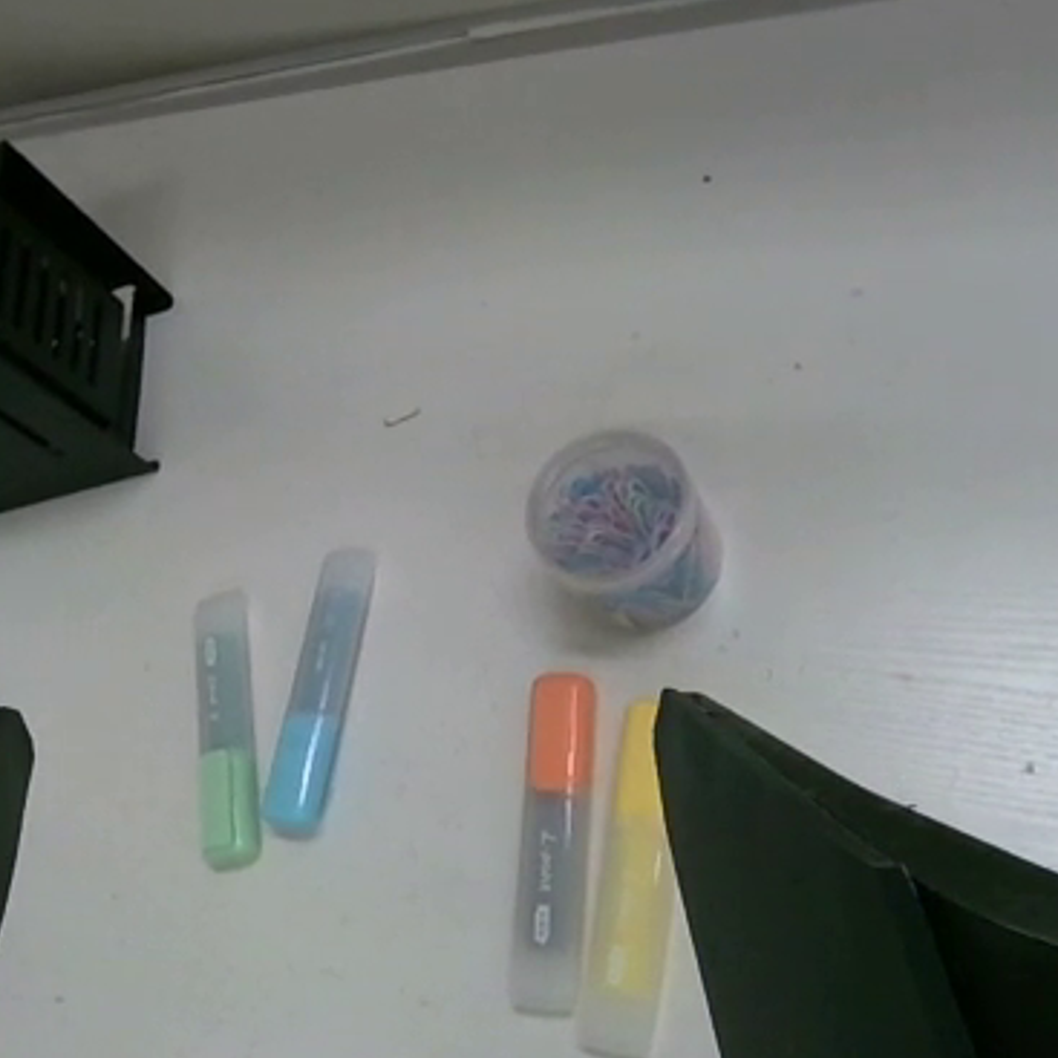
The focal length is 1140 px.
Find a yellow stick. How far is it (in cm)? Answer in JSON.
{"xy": [629, 886], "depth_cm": 38.3}
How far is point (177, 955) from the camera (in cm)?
46.2
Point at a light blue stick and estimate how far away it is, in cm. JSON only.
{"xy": [315, 699], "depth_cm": 46.4}
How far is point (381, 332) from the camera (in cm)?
53.6
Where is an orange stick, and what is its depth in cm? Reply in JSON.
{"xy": [554, 828], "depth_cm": 40.1}
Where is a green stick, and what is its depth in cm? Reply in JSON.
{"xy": [223, 776], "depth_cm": 46.8}
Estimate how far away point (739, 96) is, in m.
0.496
